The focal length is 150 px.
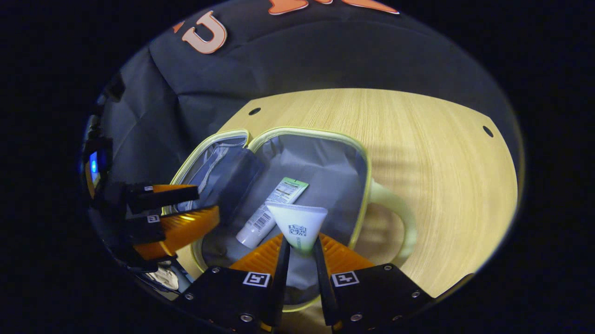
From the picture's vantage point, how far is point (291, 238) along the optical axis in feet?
0.382

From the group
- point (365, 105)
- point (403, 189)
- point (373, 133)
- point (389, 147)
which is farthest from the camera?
point (365, 105)

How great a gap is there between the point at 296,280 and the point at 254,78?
0.698 metres

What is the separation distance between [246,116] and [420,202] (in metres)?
0.616

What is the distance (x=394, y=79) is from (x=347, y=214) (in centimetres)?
45.2

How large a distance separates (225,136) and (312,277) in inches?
14.98

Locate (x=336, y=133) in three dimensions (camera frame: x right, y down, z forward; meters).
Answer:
(0.056, -0.063, 0.210)

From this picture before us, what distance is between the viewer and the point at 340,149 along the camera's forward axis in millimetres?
223

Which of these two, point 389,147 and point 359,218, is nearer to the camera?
point 359,218

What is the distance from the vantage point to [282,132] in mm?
263

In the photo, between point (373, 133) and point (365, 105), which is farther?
point (365, 105)

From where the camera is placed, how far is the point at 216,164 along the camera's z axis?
32.3cm

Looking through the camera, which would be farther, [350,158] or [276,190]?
[276,190]

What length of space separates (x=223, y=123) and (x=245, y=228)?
731 mm

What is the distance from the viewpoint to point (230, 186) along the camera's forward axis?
227 mm

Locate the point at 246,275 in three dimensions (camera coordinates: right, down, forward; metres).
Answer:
(-0.029, 0.067, 0.060)

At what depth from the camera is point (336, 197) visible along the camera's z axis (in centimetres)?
21.9

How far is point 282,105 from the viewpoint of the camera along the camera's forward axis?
0.471m

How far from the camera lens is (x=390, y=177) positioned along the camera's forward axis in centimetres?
21.8

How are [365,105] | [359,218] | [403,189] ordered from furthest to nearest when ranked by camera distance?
[365,105] → [403,189] → [359,218]

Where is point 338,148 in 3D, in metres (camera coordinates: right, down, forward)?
(0.061, -0.041, 0.224)

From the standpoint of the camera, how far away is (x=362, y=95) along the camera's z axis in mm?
371

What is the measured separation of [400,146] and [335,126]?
0.517 feet
